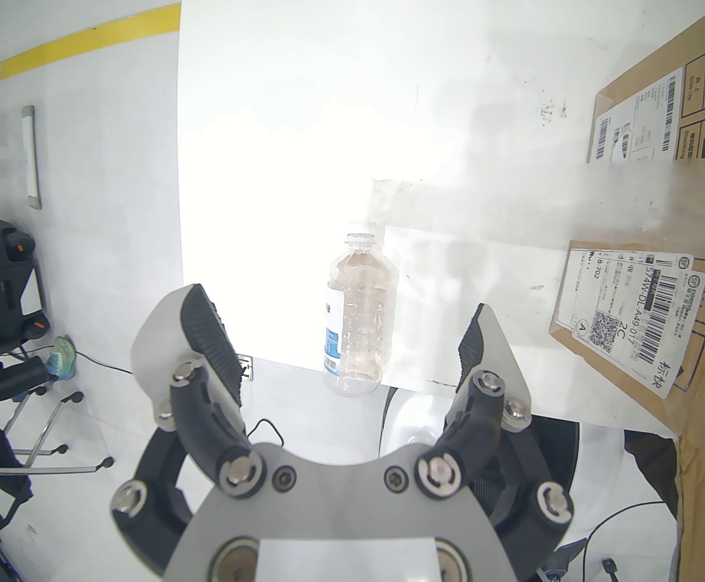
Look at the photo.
The distance from the camera to the point at (417, 320) comes out to 302 mm.
The point at (428, 554) sits 47 mm from the camera.
Between the point at (515, 273) and the point at (213, 346), the object deeper in the scene is the point at (515, 273).
The depth of the point at (330, 426) exceeds that of the point at (444, 242) by 768 mm.
The straight-line distance between the point at (213, 346) and the point at (330, 426) is 1068 mm.
